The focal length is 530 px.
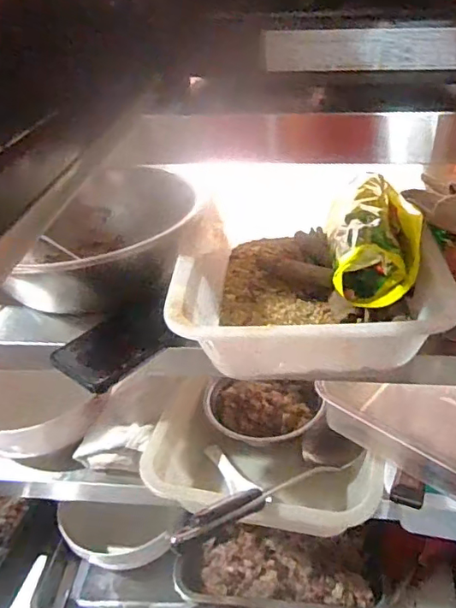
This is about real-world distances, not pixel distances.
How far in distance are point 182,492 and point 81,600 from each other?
31.6cm

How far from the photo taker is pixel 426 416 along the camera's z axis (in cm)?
59.5

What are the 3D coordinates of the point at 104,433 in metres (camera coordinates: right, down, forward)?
(-0.151, 0.161, 0.674)

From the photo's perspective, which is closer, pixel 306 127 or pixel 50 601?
pixel 50 601

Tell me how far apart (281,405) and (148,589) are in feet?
1.135

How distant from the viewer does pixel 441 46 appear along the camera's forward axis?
35.0cm

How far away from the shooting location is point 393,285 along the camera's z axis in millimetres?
485

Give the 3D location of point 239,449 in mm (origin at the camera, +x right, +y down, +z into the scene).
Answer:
(15, 190, 689)

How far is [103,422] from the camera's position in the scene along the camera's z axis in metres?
0.699

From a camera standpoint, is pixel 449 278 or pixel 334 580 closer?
pixel 449 278

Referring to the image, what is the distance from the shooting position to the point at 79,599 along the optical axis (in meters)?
0.790

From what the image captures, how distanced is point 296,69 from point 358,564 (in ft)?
2.093

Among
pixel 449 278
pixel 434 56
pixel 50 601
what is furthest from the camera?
pixel 50 601

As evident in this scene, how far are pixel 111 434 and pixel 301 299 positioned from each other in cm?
29.7

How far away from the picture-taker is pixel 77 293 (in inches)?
24.08

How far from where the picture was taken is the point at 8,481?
89.0cm

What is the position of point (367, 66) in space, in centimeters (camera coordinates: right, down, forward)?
(9.7, -16.5, 36.6)

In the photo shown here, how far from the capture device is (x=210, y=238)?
0.612 metres

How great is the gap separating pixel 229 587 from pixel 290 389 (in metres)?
0.279

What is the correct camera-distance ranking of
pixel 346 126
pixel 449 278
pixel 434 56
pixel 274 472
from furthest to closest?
pixel 346 126, pixel 274 472, pixel 449 278, pixel 434 56

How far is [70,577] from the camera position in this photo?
797 millimetres

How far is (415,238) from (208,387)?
14.24 inches

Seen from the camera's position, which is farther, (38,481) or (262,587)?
(38,481)
